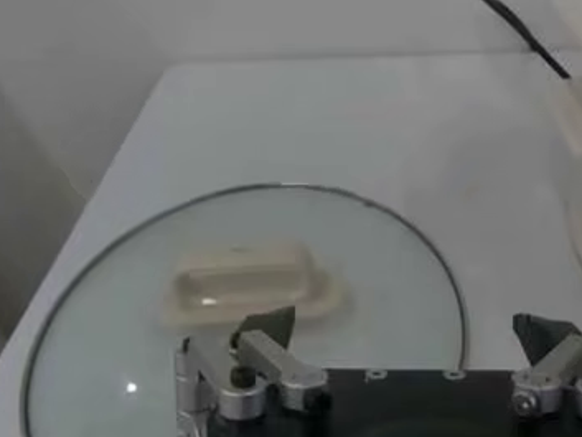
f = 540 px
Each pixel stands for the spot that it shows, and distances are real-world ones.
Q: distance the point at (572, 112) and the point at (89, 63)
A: 22.3 in
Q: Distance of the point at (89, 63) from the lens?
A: 26.6 in
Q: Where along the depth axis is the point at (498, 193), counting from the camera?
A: 17.2 in
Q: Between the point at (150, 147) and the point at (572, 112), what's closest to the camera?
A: The point at (572, 112)
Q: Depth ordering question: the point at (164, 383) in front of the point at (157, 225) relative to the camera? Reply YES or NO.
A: YES
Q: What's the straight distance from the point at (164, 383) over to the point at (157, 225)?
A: 5.7 in
